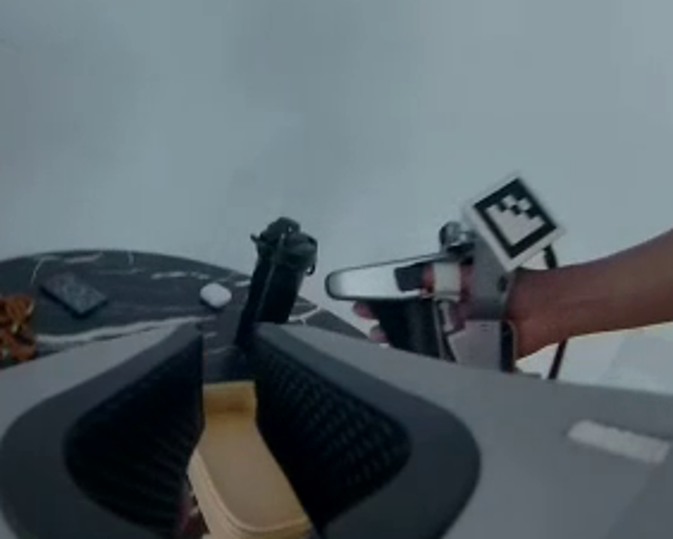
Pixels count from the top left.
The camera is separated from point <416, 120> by eighty-six centimetres.
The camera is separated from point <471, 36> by seventy-eight centimetres.
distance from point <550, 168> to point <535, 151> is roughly six centimetres
